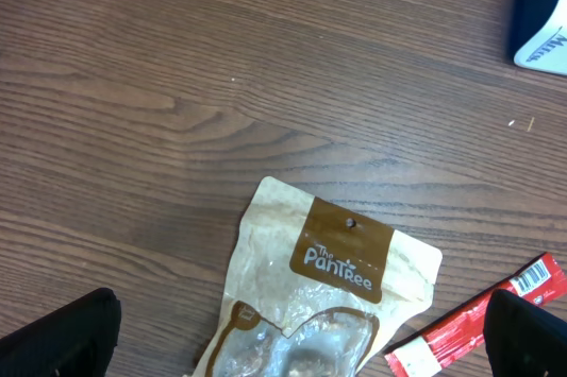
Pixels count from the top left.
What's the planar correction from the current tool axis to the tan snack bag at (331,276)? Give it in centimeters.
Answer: Right: 2.4 centimeters, down: 9.4 centimeters.
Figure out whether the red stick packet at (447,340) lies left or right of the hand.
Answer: Right.
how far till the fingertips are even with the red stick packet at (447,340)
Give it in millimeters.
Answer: 116 millimeters.
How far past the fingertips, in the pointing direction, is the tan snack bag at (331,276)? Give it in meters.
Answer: 0.122 meters.
